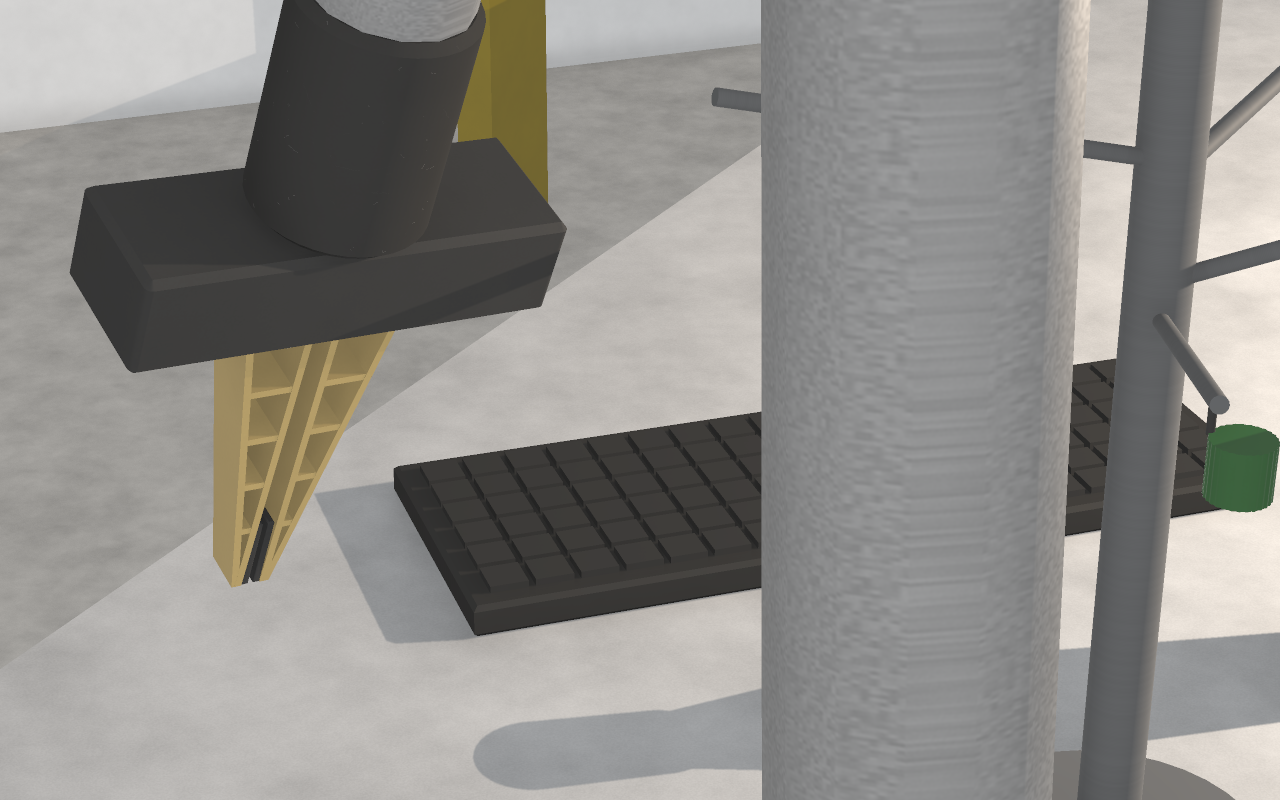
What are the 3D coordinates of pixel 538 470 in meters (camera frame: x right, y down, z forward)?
(-0.044, 0.030, 1.160)

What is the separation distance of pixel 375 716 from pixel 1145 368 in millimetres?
340

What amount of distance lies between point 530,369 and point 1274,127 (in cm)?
54.5

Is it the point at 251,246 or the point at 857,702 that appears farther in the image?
the point at 251,246

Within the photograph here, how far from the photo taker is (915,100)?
0.39m

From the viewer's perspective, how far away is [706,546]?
110.6 cm

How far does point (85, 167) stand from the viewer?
3300 millimetres

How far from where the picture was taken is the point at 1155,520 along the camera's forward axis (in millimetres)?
856

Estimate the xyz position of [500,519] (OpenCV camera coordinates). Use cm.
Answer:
(-5.8, 5.0, 112.0)

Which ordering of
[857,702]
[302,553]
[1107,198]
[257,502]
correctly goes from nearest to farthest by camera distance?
[857,702]
[257,502]
[302,553]
[1107,198]

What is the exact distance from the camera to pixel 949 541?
417 mm

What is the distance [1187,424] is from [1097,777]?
335 millimetres

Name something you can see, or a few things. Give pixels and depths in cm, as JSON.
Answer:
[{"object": "cap", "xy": [1240, 468], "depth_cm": 73.6}]

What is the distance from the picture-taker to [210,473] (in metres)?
2.58

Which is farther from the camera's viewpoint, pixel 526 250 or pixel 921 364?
pixel 526 250

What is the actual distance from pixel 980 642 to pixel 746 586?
0.68 meters

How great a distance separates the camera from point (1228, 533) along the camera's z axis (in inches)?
45.13

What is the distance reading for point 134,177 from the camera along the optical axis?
3.27 metres
